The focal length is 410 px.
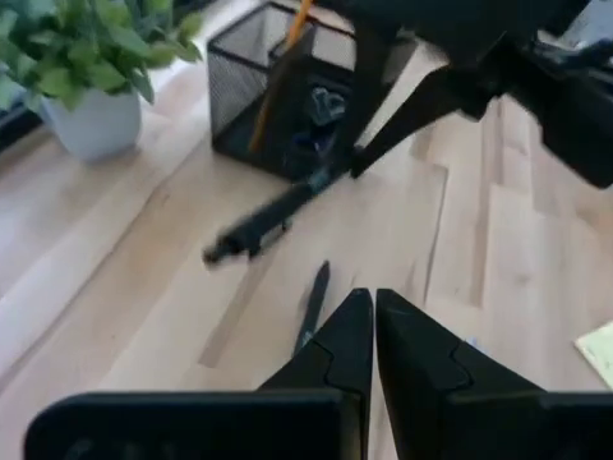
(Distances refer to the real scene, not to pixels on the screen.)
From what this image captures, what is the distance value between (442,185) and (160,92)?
0.298m

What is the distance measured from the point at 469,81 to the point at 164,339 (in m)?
0.227

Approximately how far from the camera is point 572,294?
12.71 inches

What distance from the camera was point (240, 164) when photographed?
379 mm

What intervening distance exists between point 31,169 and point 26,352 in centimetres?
16.2

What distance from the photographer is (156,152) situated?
37.6 cm

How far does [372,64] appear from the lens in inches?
7.20

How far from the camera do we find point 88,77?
26.8 cm

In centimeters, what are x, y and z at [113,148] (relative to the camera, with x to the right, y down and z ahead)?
(-16.5, -6.9, 36.5)

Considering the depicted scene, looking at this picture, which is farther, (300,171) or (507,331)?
(300,171)

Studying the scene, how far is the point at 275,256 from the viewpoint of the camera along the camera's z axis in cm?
31.7

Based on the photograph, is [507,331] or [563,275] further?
[563,275]

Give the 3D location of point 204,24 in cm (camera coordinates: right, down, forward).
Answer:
(-12.9, -26.2, 53.9)

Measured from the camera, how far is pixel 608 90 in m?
0.549

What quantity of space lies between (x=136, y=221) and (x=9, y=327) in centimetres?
10.3

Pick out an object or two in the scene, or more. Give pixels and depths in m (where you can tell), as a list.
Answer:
- organizer [282, 88]: 0.360 m
- blurred pen [276, 220]

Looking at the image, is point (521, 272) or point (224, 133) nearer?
point (521, 272)

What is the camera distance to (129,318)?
0.273 metres
